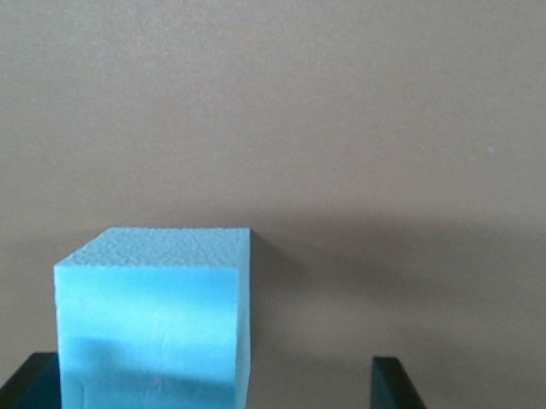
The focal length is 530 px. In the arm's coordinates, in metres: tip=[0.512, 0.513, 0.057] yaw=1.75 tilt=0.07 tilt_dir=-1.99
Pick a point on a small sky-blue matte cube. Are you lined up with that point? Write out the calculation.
Small sky-blue matte cube: pixel (156, 344)
Where the gripper would land: (220, 367)
Error right in the picture ≈ -0.018 m
Error up in the picture ≈ 0.010 m
Picture right, in the arm's axes = (cos(yaw), sin(yaw)) = (cos(1.75), sin(1.75)) = (-0.178, 0.984)
Picture up, in the arm's axes = (-sin(yaw), cos(yaw)) = (-0.984, -0.178)
Move = error right × picture right + error up × picture up = -0.018 × (-0.178, 0.984) + 0.010 × (-0.984, -0.178) = (-0.007, -0.019) m
Goal = tip + move = (0.512, 0.513) + (-0.007, -0.019) = (0.505, 0.494) m
Distance to move = √((-0.007)² + (-0.019)²) = 0.02025 m
Lined up (within 0.02 m)? 0.02025 ≥ 0.02, so no
